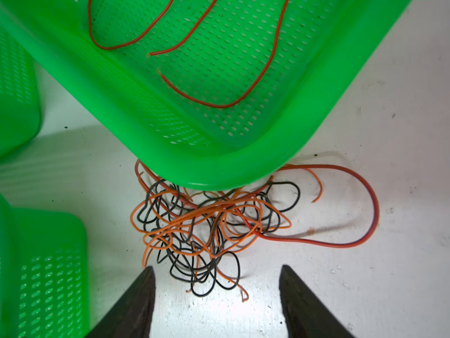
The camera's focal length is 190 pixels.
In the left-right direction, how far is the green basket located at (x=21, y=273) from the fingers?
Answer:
0.157 meters left
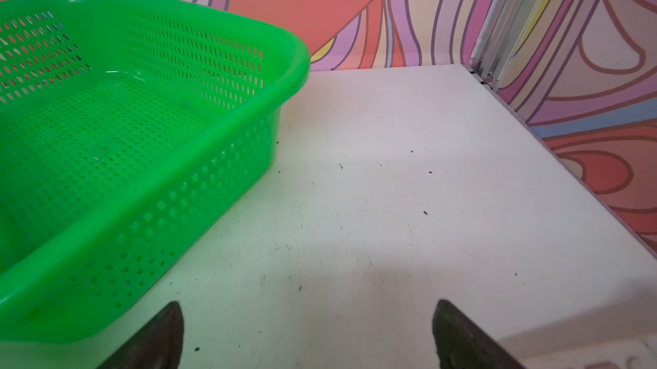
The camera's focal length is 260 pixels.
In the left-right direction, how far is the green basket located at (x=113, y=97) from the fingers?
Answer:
0.234 meters left
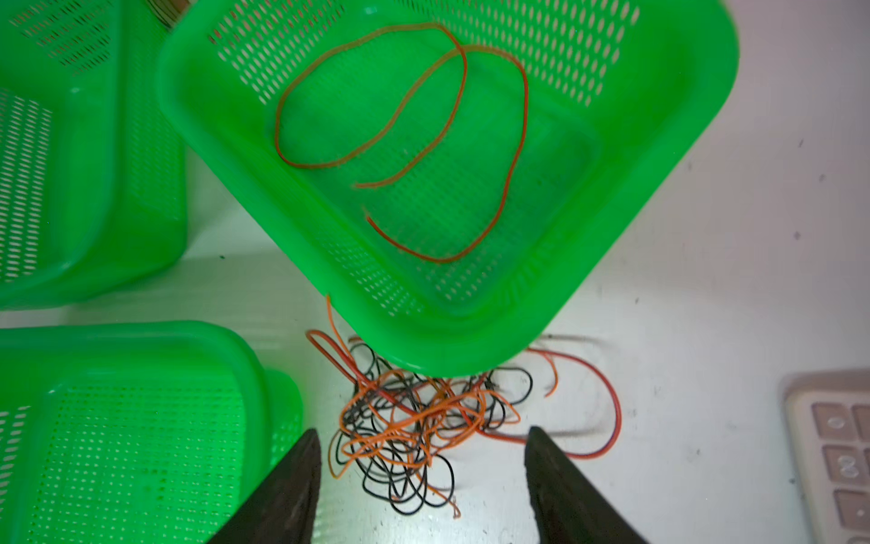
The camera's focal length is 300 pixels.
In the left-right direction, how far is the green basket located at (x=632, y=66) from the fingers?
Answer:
0.149 meters right
